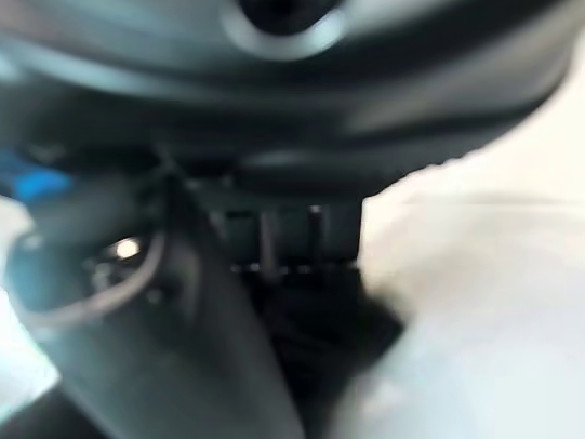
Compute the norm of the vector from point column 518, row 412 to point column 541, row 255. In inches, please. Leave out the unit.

2.0

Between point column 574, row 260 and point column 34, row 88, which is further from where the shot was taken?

point column 574, row 260

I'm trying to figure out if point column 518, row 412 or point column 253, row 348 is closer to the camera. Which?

point column 253, row 348

